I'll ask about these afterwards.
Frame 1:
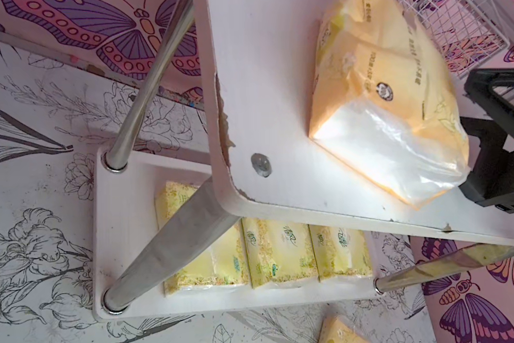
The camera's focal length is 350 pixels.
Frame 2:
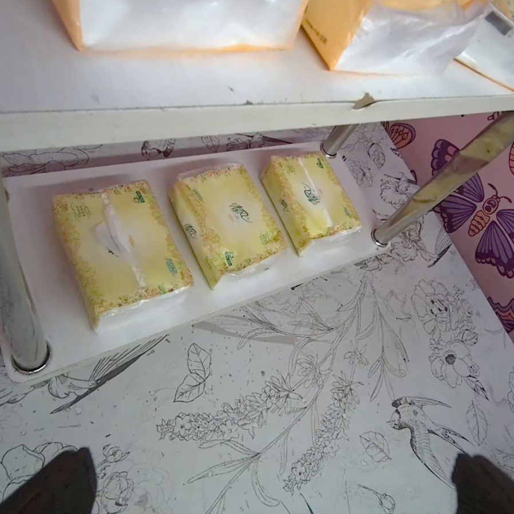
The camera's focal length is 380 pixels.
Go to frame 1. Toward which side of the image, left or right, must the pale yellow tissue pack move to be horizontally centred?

left

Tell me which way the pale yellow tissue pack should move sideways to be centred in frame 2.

right

